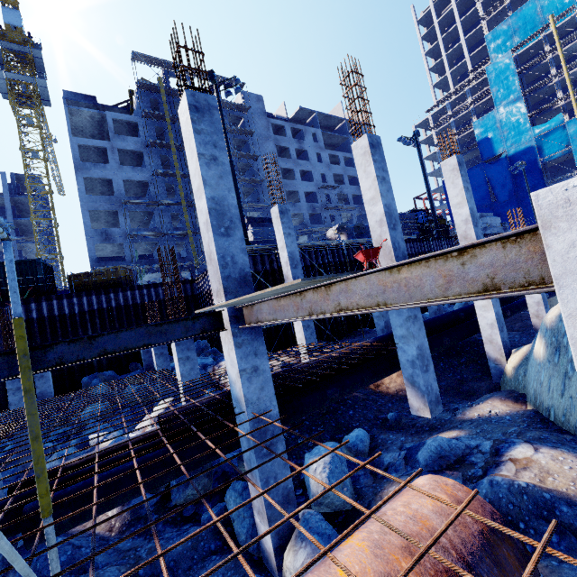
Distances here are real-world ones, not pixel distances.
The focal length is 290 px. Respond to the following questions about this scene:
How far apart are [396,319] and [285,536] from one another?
5.58 meters

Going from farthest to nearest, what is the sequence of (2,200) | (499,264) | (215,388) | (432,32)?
(432,32), (2,200), (215,388), (499,264)

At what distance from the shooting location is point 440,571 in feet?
7.25

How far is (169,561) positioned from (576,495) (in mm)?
6913

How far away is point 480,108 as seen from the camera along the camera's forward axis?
58188 mm

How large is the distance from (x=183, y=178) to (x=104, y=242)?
1343 centimetres

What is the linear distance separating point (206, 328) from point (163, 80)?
46.2 m

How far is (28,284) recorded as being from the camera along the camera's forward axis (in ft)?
58.8

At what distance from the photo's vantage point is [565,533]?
3.85m

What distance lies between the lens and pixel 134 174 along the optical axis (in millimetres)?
36250

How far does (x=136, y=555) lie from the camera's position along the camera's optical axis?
18.3 feet

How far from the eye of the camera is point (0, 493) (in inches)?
273

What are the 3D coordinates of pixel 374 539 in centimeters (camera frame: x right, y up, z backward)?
(74, -216, -248)

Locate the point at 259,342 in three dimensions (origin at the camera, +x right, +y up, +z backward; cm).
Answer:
(-54, -99, -534)

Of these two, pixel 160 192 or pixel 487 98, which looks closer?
pixel 160 192

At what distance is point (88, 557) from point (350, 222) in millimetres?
64865

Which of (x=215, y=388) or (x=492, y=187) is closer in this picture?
(x=215, y=388)

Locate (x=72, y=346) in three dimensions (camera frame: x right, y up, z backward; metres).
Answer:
(-3.06, -0.82, -4.09)

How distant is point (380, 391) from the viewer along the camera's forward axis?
1173 cm

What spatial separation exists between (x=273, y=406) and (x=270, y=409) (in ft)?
1.45

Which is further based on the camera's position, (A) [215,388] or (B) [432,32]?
(B) [432,32]

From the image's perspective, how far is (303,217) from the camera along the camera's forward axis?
50.2 meters

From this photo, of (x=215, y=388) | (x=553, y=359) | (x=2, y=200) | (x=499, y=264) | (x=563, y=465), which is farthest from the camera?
(x=2, y=200)
